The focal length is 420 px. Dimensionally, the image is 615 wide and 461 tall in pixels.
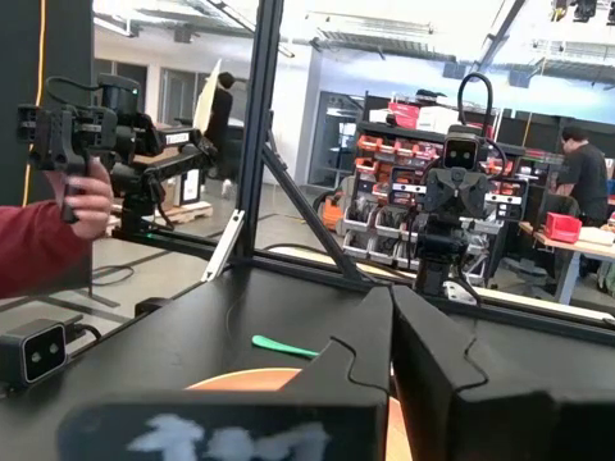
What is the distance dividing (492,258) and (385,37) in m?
3.40

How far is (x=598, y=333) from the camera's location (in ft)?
2.15

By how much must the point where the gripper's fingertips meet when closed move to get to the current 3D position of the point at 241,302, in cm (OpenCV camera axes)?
(-11.7, 8.8, 52.0)

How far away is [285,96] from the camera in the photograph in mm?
4969

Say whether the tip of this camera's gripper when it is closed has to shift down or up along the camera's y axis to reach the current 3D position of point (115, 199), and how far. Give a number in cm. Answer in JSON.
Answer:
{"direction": "up", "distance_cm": 8.1}

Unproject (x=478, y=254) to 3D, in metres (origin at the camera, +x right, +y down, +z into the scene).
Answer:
(0.939, 0.130, 2.201)

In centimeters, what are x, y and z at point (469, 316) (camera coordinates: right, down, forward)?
(28.0, 14.9, 69.4)

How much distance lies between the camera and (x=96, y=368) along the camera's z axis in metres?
0.43

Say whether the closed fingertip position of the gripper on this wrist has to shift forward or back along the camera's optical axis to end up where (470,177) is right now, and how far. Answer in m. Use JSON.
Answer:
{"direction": "forward", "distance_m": 0.434}

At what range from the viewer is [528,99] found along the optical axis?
439.9 centimetres

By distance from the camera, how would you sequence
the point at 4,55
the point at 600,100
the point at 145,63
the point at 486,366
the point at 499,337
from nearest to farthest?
1. the point at 486,366
2. the point at 499,337
3. the point at 4,55
4. the point at 600,100
5. the point at 145,63

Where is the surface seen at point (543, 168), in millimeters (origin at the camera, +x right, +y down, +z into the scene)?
(1490, -392, 2485)

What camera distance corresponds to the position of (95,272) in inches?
108.11

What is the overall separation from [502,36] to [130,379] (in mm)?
5039

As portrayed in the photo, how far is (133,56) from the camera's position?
4.96 meters

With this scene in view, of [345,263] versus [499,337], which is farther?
[345,263]

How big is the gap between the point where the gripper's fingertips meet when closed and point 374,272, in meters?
0.71

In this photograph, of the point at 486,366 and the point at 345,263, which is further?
the point at 345,263

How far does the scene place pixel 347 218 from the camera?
7.925ft

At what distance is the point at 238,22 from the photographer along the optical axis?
469.3 centimetres

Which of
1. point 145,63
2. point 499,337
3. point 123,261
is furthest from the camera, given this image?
point 145,63

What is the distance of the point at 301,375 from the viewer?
0.06 m

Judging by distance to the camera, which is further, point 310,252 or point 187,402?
point 310,252

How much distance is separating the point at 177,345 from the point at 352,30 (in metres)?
4.94

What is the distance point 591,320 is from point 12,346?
33.04 inches

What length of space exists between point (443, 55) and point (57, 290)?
4.36 m

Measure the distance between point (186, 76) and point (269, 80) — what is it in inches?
180.15
